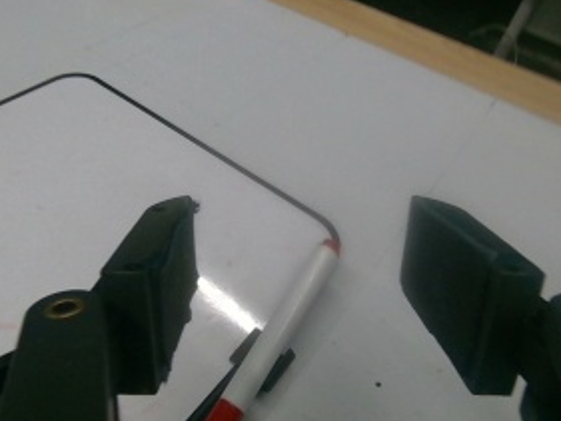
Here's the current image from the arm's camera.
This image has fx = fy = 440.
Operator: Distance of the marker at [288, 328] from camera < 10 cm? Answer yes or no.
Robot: no
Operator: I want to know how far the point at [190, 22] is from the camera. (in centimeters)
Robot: 33 cm
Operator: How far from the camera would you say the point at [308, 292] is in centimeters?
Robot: 18 cm
